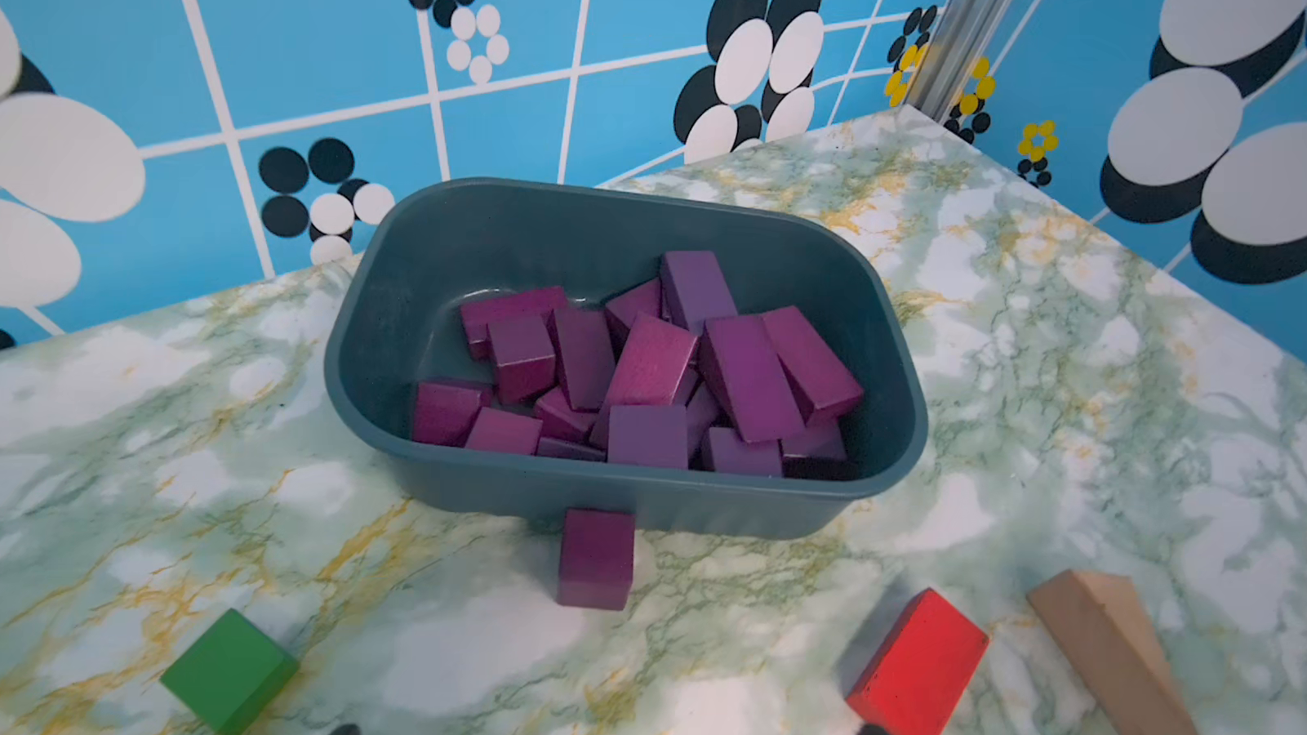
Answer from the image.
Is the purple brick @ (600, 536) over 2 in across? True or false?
false
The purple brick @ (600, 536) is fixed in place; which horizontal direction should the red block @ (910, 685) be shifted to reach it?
left
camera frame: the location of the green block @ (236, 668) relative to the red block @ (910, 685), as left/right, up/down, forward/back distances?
left: 9.9 in; up: 0.6 in; back: 0.9 in
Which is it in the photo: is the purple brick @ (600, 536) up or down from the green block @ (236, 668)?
up
